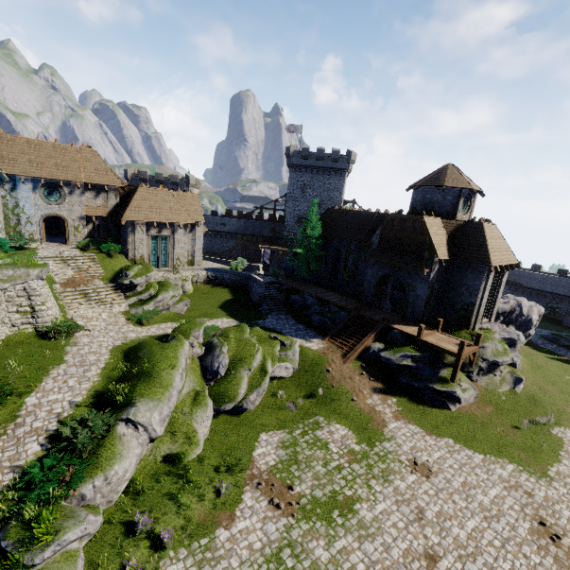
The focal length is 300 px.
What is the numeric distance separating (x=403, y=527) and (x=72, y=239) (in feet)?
110

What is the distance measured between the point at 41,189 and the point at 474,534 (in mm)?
37828

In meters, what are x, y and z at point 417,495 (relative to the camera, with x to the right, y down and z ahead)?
(6.31, 10.05, 14.52)

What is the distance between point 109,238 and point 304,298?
2000cm

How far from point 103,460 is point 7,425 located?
4721 millimetres

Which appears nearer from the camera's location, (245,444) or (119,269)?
(245,444)

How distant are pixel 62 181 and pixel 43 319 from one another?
15.0 meters

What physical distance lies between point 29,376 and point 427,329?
87.9 ft

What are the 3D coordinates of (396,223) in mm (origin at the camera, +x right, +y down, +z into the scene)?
(9871, -5454, 26899)

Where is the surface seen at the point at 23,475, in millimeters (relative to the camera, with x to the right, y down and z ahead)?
(-9512, 6930, 10891)

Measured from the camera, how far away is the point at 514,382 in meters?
24.0

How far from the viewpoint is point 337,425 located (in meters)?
18.5

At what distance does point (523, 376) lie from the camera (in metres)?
24.2

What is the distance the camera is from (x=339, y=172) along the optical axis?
51.6m

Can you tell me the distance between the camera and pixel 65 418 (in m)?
13.3

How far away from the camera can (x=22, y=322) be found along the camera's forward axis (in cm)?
1853

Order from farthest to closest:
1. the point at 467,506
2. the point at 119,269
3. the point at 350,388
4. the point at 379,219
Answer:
1. the point at 379,219
2. the point at 119,269
3. the point at 350,388
4. the point at 467,506

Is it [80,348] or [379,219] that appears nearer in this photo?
[80,348]

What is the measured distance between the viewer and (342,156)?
50539 mm

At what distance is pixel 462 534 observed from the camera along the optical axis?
42.5ft

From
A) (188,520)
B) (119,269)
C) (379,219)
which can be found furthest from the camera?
(379,219)

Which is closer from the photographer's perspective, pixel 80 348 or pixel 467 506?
pixel 467 506

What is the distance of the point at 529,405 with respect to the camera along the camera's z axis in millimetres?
23087
